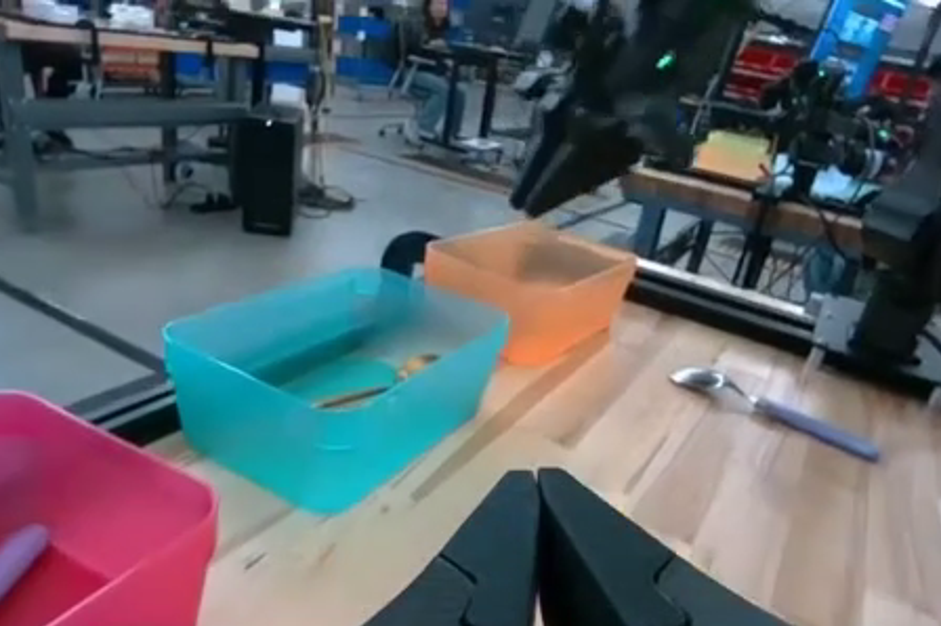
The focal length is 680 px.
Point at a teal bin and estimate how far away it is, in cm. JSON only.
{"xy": [309, 343], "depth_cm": 45.8}
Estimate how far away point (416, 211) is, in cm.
430.9
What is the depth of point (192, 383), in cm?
33.9
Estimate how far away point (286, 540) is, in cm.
32.0
